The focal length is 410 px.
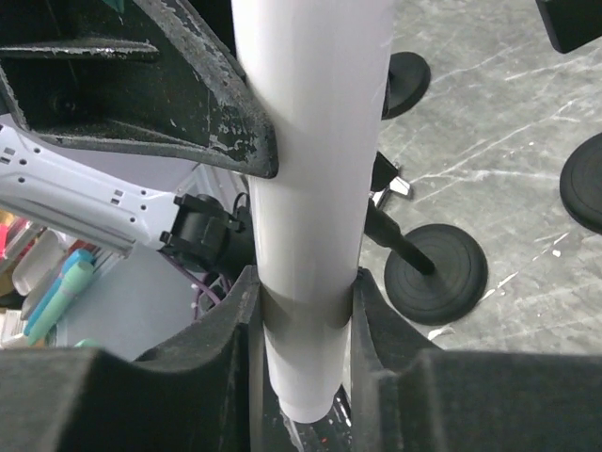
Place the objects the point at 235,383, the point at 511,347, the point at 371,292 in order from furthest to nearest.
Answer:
the point at 511,347 > the point at 371,292 > the point at 235,383

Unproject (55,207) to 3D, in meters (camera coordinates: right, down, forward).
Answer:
(-0.266, -0.020, 0.459)

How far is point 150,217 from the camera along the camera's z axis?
0.48 m

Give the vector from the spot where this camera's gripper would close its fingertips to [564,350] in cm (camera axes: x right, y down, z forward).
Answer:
(21.8, 8.8, 17.9)

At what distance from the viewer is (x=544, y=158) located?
40.5 centimetres

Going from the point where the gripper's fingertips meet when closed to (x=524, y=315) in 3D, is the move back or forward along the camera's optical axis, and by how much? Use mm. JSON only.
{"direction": "forward", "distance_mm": 209}

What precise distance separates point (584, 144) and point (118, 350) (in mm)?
747

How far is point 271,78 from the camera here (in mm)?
79

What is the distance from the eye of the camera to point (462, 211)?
0.44 meters

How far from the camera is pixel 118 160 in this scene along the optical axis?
756 mm

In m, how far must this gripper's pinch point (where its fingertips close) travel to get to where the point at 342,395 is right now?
0.33

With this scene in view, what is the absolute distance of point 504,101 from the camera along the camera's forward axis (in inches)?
18.18

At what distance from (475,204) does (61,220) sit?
1.569 ft

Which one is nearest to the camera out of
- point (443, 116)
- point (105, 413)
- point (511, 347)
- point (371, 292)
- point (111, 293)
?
point (105, 413)

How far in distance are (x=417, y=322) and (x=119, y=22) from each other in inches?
15.36

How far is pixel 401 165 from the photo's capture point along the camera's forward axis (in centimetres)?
51.7

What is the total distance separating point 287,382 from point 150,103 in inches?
3.89

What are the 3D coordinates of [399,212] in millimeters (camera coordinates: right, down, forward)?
(120, -17, 490)

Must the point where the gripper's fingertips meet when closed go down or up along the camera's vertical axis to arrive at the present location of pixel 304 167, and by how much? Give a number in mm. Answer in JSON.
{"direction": "up", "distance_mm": 31}

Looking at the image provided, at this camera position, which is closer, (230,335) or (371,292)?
(230,335)

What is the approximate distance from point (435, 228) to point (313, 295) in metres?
0.35

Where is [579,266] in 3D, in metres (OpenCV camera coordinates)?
(0.250, 0.036, 0.347)

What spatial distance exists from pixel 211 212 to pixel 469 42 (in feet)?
1.34

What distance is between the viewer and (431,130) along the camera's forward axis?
51.0cm

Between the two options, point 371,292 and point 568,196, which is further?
point 568,196

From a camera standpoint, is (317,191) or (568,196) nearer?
(317,191)

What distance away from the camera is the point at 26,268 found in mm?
1064
